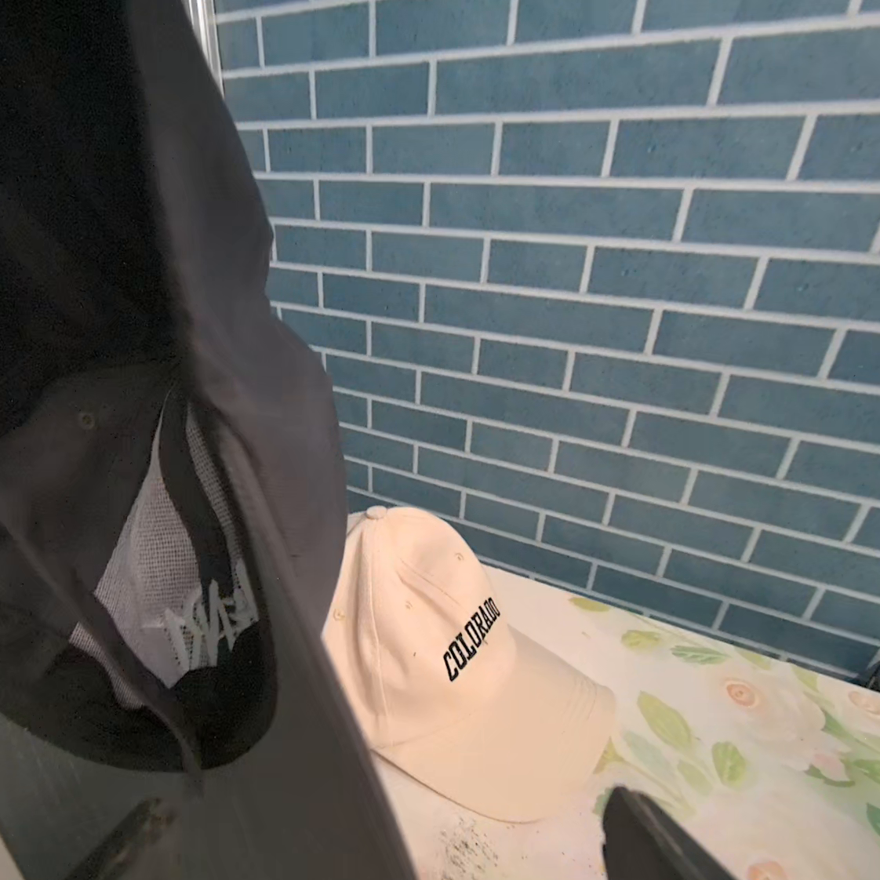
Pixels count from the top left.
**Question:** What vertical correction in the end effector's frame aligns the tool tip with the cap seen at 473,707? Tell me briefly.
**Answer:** Shift 0.202 m down.

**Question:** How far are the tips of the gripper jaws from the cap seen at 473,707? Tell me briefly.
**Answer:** The fingertips are 0.298 m from the cap seen at 473,707.

